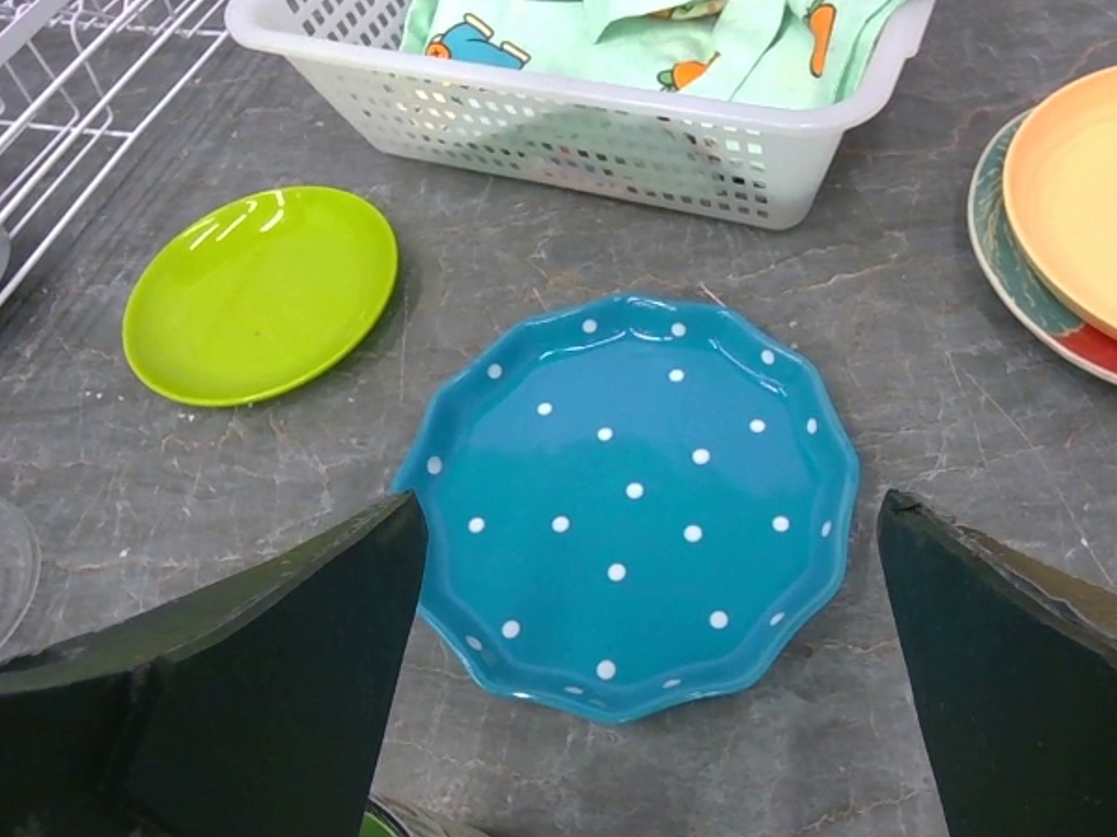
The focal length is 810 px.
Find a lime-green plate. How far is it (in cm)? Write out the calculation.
Pixel: (258, 299)
Edge pixels: (129, 362), (391, 231)
Apparent span = √((391 - 129)² + (362 - 231)²) = 293 px
Real span ≈ 15.0 cm
Depth = focal length × real span / apparent span = 810 × 15.0 / 293 = 41.5 cm
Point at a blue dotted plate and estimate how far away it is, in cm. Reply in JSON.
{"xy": [631, 470], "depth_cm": 35.7}
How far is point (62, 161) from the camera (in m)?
0.538
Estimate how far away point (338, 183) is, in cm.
49.5
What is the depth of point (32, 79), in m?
0.593
